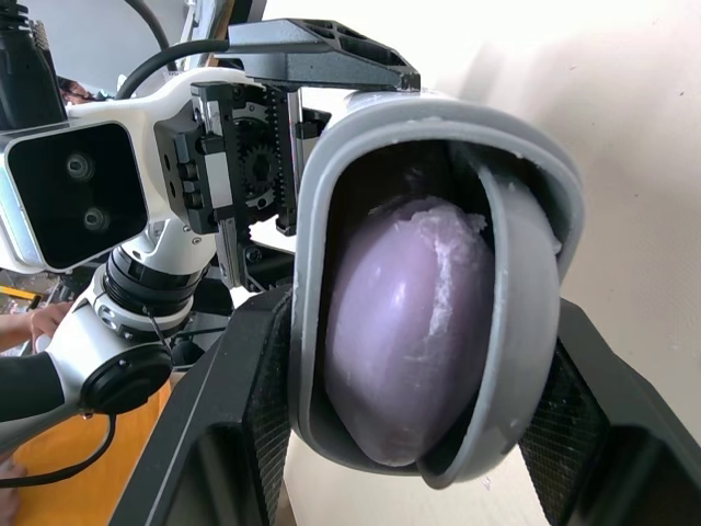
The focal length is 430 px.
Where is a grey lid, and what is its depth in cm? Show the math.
Pixel: (531, 213)
Edges: (296, 258), (557, 320)
Size in pixels = √((557 - 296)² + (320 - 258)²) = 268 px
Physical size ≈ 3.8 cm
Depth = focal length · physical size / size in pixels = 430 · 3.8 / 268 = 6.1 cm
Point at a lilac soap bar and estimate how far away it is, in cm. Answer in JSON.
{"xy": [410, 315], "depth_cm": 5.7}
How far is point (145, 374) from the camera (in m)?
0.303
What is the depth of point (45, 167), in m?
0.123
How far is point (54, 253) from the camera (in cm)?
13.1
